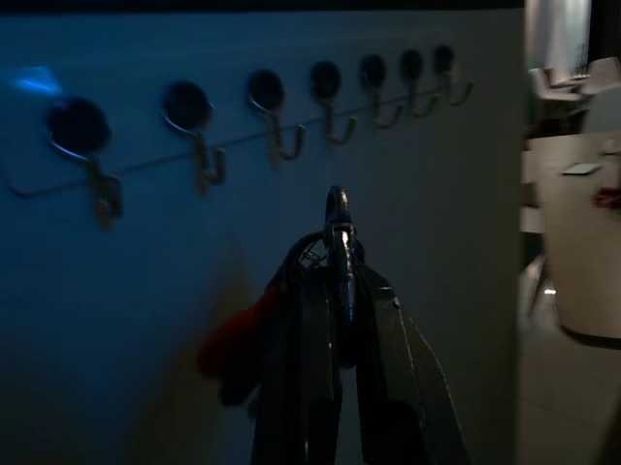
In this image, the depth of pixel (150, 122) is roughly 151 millimeters.
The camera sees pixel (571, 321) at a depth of 449 millimeters.
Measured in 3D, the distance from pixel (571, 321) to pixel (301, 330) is 487 millimeters.
